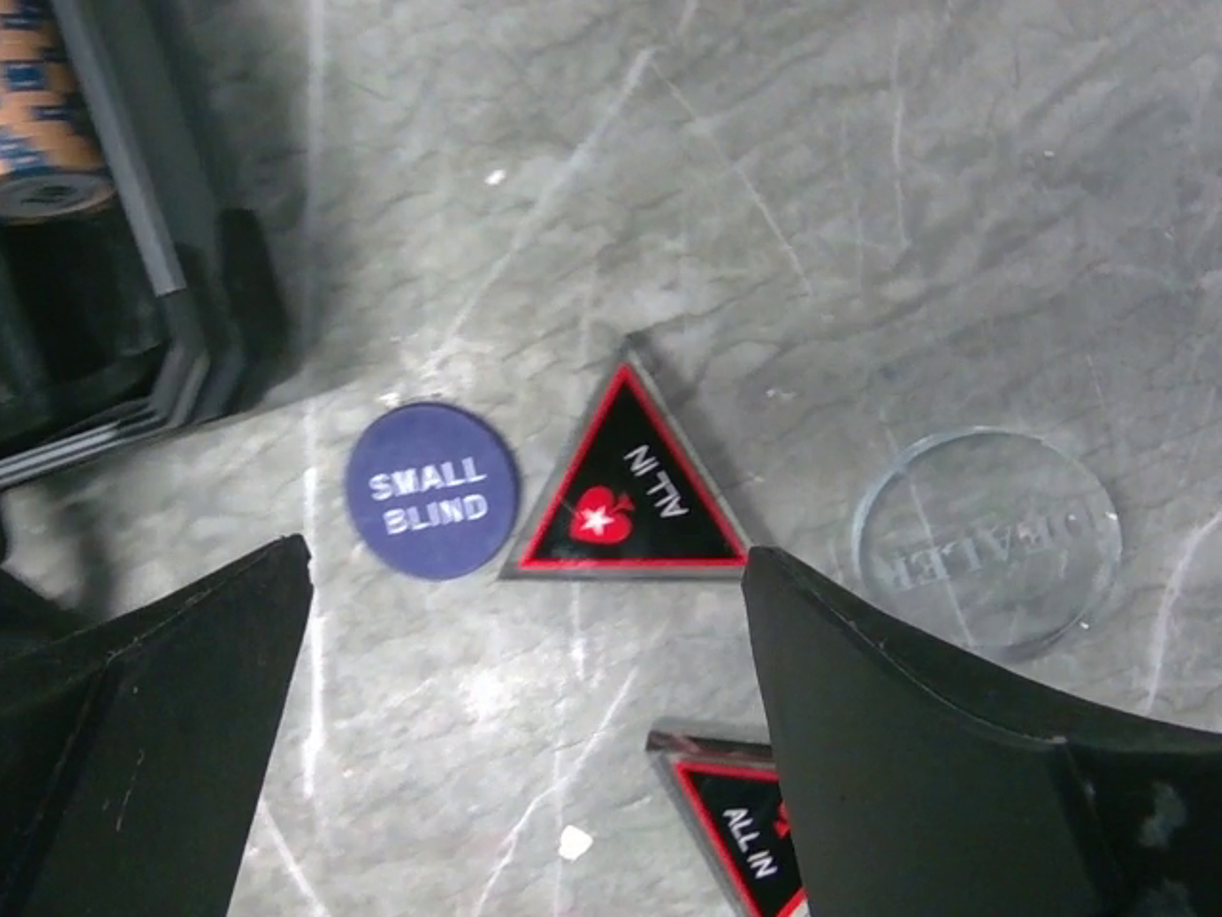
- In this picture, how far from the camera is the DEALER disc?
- about 19.9 cm
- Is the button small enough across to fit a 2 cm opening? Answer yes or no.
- no
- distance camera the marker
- about 20.7 cm
